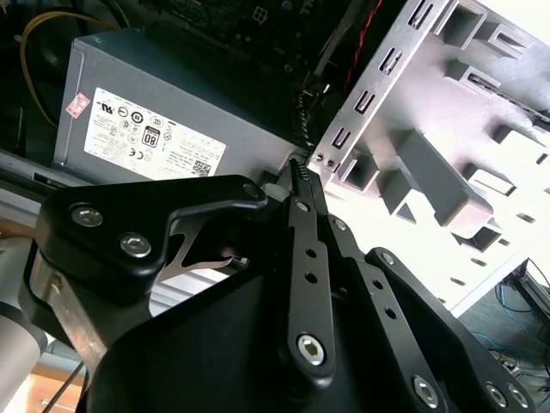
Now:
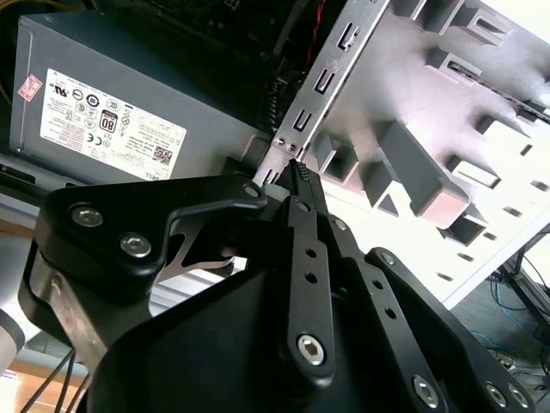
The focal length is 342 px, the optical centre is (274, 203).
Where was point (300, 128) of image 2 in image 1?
[338, 145]
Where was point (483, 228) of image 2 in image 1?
[498, 235]
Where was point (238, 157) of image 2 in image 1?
[274, 171]
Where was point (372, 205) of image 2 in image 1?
[390, 212]
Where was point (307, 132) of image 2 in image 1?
[345, 148]
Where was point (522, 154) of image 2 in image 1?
[537, 162]
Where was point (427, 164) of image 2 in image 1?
[449, 175]
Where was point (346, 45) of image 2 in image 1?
[387, 68]
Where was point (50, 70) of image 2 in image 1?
[98, 89]
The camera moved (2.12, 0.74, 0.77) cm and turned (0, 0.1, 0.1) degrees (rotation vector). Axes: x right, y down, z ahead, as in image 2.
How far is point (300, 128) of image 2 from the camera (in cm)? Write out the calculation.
Same point in image 1: (338, 145)
Lens distortion: small
With the camera's turn undone = (338, 145) rotated by (0, -0.1, -0.1) degrees = (337, 145)
Disparity in x = 337 − 300 = 37 px
Pixels from centre = 337 − 274 = 63 px
Depth = (focal length × move right − pixels from centre × move ahead) ÷ disparity = (342 × 2.12 − 63 × 0.77) ÷ 37 = (725.04 − 48.51) ÷ 37 = 676.53 ÷ 37 = 18.3 cm
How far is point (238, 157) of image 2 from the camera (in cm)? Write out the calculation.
Same point in image 1: (274, 171)
Lens distortion: small
With the camera's turn undone = (274, 171) rotated by (0, -0.1, -0.1) degrees = (273, 171)
Disparity in x = 273 − 238 = 35 px
Pixels from centre = 273 − 274 = -1 px
Depth = (focal length × move right − pixels from centre × move ahead) ÷ disparity = (342 × 2.12 − (-1) × 0.77) ÷ 35 = (725.04 − (-0.77)) ÷ 35 = 725.81 ÷ 35 = 20.7 cm
